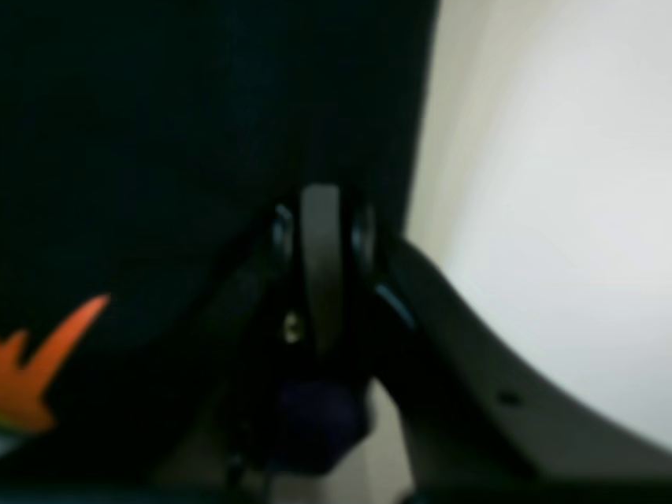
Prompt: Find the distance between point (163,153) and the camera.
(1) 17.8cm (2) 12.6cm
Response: 2

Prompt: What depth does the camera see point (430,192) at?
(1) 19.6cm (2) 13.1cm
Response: 2

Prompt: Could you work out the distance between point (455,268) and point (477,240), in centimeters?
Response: 1.1cm

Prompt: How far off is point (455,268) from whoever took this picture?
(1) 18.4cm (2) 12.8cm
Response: 2

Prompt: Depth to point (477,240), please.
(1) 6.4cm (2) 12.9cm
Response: 2

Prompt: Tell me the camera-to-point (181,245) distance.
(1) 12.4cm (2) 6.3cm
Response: 1

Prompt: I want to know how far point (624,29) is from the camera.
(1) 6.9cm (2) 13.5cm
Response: 2

